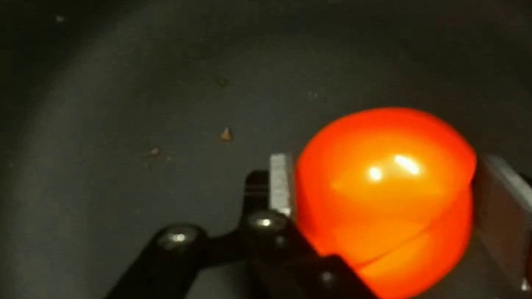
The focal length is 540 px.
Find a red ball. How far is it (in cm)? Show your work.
Location: (385, 200)
Endpoints: (314, 136), (464, 249)
Apparent size = √((464 − 314)² + (249 − 136)²) = 188 px
True size ≈ 5.6 cm
Distance = focal length × true size ÷ apparent size = 540 × 5.6 ÷ 188 = 16.1 cm
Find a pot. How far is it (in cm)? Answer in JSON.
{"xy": [127, 81], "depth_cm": 18.9}
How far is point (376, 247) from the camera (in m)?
0.151
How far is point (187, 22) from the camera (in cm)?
18.3
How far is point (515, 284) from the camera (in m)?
0.141
